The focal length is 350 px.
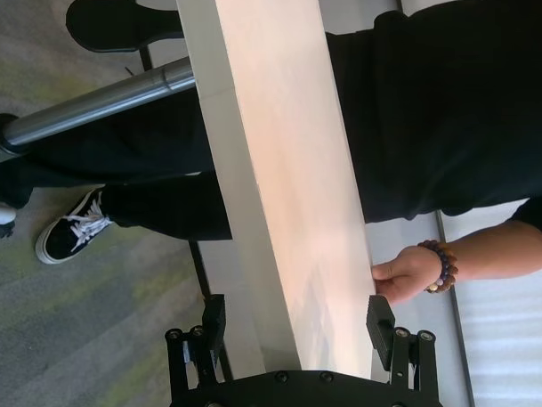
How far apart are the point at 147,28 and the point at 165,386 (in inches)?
49.31

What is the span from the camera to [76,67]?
3.659ft

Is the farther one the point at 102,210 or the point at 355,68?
the point at 102,210

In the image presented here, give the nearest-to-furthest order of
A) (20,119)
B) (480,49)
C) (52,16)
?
(20,119) < (480,49) < (52,16)

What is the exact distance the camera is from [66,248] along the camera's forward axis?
35.35 inches

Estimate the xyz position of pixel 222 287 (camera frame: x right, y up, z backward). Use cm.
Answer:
(-21.1, -36.8, -153.8)

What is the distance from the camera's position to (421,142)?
1.751 feet

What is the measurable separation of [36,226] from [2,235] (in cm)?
10.8

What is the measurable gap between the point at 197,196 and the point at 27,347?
0.529m

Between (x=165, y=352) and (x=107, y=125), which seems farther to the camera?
(x=165, y=352)

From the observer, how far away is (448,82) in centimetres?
51.4

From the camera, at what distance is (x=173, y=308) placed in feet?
4.396

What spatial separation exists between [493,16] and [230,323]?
55.66 inches

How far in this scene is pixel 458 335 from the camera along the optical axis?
127.0 cm

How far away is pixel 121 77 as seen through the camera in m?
1.323

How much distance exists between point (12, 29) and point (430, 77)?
105.0 centimetres

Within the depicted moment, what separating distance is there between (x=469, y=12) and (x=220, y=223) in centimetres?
60.2

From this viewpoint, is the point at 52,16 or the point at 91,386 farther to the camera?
the point at 52,16

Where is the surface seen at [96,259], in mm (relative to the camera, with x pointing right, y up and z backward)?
(-520, -168, -1042)

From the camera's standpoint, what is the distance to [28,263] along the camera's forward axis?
848mm

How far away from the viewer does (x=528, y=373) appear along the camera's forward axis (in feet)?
3.968

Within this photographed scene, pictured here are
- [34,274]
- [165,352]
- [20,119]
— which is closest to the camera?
[20,119]

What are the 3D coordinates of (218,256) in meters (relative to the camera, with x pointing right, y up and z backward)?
(-0.228, -0.233, -1.526)
